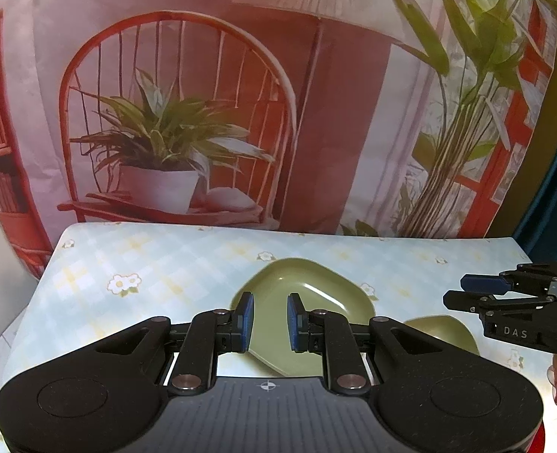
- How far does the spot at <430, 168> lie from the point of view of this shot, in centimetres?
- 44.7 cm.
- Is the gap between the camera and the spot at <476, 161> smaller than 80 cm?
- Yes.
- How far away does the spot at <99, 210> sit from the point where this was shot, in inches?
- 18.5 in.
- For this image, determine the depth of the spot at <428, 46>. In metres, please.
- 0.312 m.
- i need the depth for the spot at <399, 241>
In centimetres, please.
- 46.8 cm.
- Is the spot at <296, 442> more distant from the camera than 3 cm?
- Yes.
